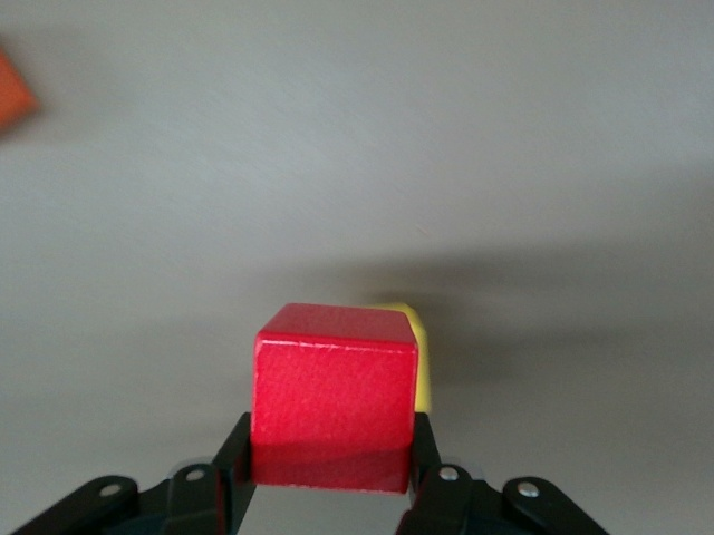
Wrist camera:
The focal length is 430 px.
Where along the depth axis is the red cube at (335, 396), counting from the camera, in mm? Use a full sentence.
The red cube at (335, 396) is at a depth of 135 mm.
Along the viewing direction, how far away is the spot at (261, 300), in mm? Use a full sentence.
Seen from the camera, the spot at (261, 300) lies at a depth of 271 mm.
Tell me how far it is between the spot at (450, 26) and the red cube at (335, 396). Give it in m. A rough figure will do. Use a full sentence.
The 3D distance between the spot at (450, 26) and the red cube at (335, 396) comes to 0.22 m.
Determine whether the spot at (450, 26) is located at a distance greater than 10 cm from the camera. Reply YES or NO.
YES
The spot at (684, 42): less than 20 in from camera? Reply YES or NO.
YES
